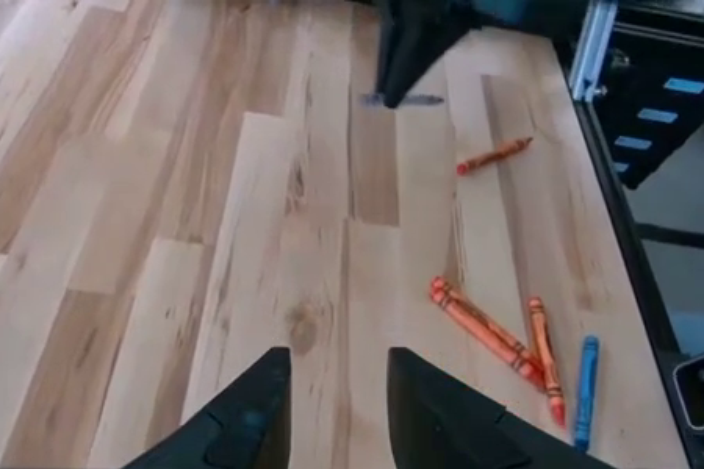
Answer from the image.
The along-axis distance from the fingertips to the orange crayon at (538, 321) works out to 8.8 inches.
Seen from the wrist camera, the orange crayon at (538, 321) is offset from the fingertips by 6.2 inches right.
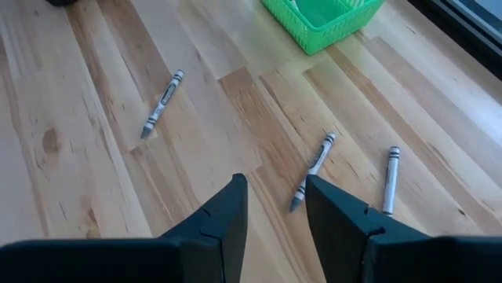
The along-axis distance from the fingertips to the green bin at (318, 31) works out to 7.2 inches.
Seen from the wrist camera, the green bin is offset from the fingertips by 2.0 inches right.
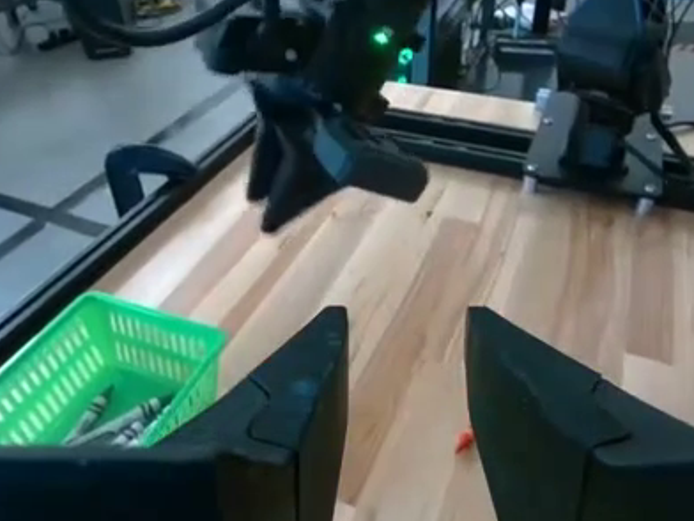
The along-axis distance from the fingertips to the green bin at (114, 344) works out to 9.6 inches.
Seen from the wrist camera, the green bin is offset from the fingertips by 7.0 inches left.
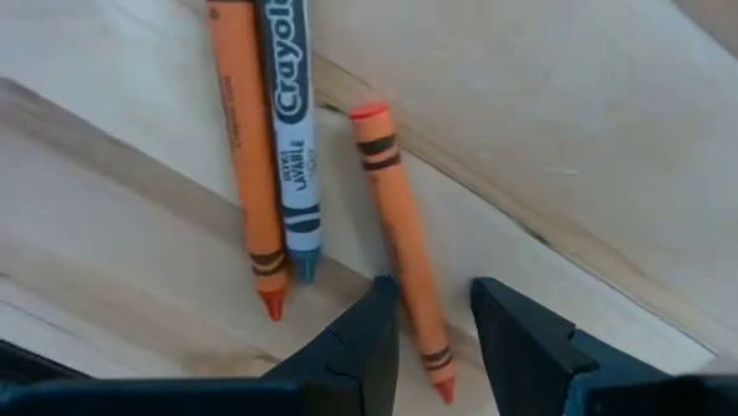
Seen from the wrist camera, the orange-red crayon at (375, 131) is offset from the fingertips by 0.7 inches left.
